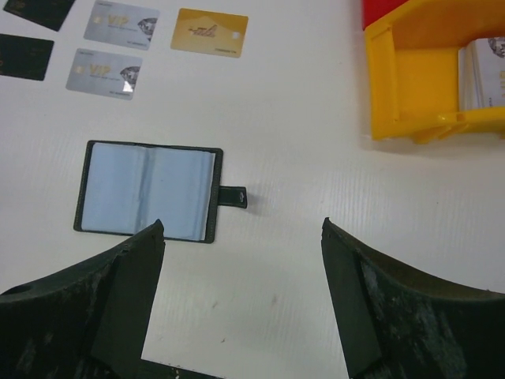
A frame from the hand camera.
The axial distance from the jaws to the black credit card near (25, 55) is two hundred ninety-three millimetres.
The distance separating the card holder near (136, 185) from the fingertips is two hundred twenty-eight millimetres.
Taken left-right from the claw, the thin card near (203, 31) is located fifty-two millimetres to the left.
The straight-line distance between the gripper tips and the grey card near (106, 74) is three hundred nineteen millimetres.
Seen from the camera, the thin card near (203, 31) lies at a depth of three hundred sixty-five millimetres.
